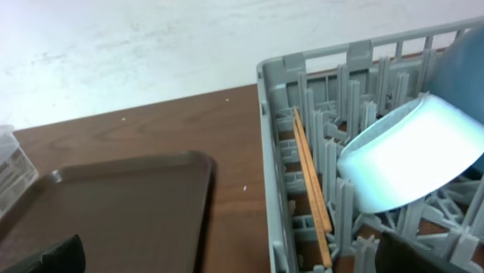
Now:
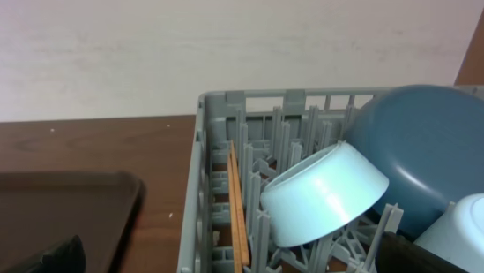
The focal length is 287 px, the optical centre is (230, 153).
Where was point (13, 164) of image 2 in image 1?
[99, 155]
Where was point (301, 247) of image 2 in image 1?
[387, 211]
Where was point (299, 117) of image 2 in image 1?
[366, 71]
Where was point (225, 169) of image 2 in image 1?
[292, 137]
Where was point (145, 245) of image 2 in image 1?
[226, 218]
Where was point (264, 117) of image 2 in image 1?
[326, 78]
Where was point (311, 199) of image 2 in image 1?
[398, 162]
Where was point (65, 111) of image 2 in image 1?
[131, 100]
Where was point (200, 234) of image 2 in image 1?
[282, 207]
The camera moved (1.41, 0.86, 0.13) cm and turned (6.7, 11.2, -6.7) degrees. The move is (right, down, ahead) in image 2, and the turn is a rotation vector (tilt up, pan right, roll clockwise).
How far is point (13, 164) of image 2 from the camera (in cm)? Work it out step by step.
Match in image 1: (99, 155)
Lens distortion: small
Without the rotation = (99, 155) rotated by (-6.7, -11.2, 6.7) degrees = (21, 170)
Disparity in x = 21 - 13 = 8 px, too small to triangulate
Estimated depth ≈ 45.3 cm
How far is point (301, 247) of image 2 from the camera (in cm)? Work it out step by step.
Match in image 1: (387, 211)
Lens distortion: small
Without the rotation = (387, 211) rotated by (-6.7, -11.2, 6.7) degrees = (315, 255)
Disparity in x = 315 - 301 = 14 px
Pixels from centre = 315 - 230 = 85 px
Depth = (focal length * move right - pixels from centre * move ahead) / disparity = (287 * 1.41 - 85 * 0.13) / 14 = (404.67 - 11.05) / 14 = 393.62 / 14 = 28.1 cm
